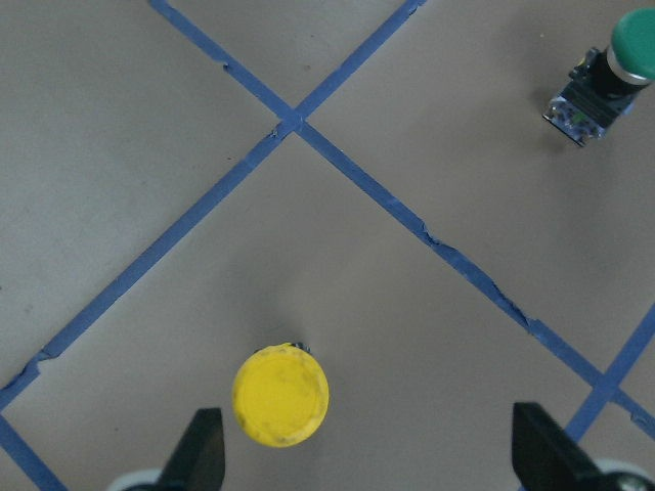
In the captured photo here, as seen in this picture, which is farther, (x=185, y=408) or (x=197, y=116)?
(x=197, y=116)

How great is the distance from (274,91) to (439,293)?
6.39 inches

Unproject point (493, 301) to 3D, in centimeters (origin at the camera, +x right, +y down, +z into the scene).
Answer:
(9.6, 3.2, 27.7)

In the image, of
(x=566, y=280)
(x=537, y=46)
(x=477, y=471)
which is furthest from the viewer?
(x=537, y=46)

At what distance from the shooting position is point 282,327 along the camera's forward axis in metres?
0.27

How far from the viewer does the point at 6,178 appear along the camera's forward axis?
0.29 metres

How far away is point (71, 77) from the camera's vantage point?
30.3 centimetres

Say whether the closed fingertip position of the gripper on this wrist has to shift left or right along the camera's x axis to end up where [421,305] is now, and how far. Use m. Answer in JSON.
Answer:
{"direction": "right", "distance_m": 0.041}

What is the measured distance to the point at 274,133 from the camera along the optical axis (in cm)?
29.7

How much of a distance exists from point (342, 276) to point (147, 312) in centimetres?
11.4

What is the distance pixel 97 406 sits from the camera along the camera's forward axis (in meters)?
0.26

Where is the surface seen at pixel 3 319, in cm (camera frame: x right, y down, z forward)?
(-18.6, 4.2, 27.1)

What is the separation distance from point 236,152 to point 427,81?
0.13m

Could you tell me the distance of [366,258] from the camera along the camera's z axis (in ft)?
0.92

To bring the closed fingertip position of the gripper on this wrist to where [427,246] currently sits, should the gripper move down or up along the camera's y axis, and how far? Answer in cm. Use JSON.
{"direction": "up", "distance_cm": 5.8}

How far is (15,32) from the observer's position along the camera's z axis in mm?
310

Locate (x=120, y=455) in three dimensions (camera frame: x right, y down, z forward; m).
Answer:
(-0.113, 0.113, 0.257)

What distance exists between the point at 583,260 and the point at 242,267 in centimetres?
20.2

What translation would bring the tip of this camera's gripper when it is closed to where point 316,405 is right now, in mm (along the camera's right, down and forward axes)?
(-17, 5, 28)

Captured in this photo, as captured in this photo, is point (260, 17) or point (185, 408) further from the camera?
point (260, 17)

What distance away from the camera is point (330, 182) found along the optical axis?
0.29 metres

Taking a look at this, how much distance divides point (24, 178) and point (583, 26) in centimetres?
37.0

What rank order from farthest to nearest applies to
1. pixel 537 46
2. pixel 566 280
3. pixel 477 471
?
pixel 537 46 → pixel 566 280 → pixel 477 471

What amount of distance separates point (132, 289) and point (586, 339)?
0.865 feet

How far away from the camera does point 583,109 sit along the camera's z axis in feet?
0.88

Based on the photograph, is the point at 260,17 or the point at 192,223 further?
the point at 260,17

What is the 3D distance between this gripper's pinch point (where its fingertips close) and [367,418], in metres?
0.11
